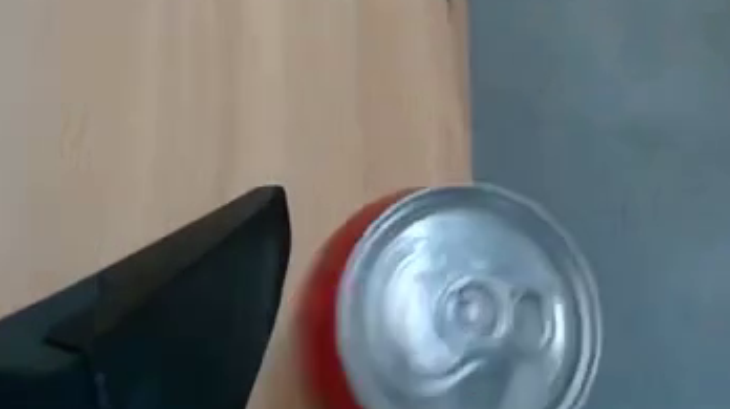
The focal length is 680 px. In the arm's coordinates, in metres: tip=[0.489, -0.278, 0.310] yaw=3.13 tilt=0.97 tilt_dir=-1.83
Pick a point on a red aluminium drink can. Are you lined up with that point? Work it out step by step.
Red aluminium drink can: pixel (452, 330)
Spot straight below the gripper: (403, 335)
Offset right in the image ≈ 0.011 m
Offset up in the image ≈ 0.001 m
Image right, in the arm's axes = (cos(yaw), sin(yaw)) = (cos(3.13), sin(3.13)) = (-1.000, 0.012)
Image up, in the arm's axes = (-sin(yaw), cos(yaw)) = (-0.012, -1.000)
Move = offset right · image right + offset up · image up = 0.011 · (-1.000, 0.012) + 0.001 · (-0.012, -1.000) = (-0.011, -0.001) m
New position = tip + move = (0.489, -0.278) + (-0.011, -0.001) = (0.478, -0.279) m
Length of the move = √((-0.011)² + (-0.001)²) = 0.011 m
Lined up (within 0.02 m)? 0.011 < 0.02, so yes
